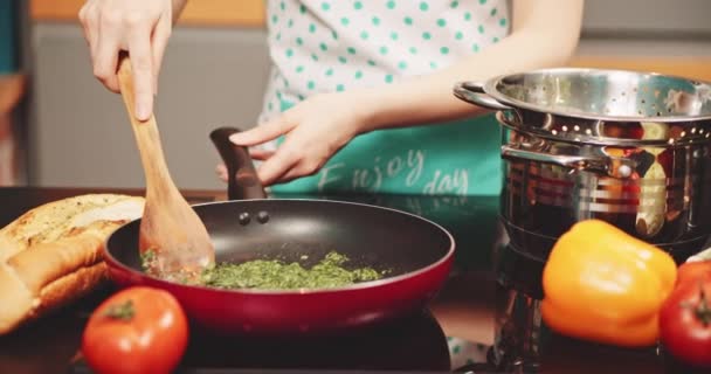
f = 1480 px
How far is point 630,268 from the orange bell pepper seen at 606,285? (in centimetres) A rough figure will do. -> 2 cm
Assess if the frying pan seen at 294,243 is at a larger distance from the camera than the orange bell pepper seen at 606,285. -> yes
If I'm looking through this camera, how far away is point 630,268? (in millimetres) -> 1070 mm
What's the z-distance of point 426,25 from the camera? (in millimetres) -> 1520 mm
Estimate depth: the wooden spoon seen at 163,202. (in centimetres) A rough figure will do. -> 114 cm
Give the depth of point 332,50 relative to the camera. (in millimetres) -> 1539 mm
